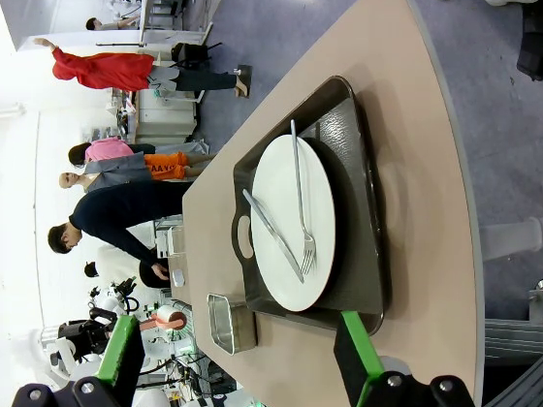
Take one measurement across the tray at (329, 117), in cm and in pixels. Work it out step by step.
True size ≈ 29.9 cm
Edges: (295, 109), (317, 325)
Apparent size = √((317 - 295)² + (325 - 109)²) = 217 px
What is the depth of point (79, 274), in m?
4.605
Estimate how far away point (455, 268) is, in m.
0.269
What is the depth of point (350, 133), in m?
0.389
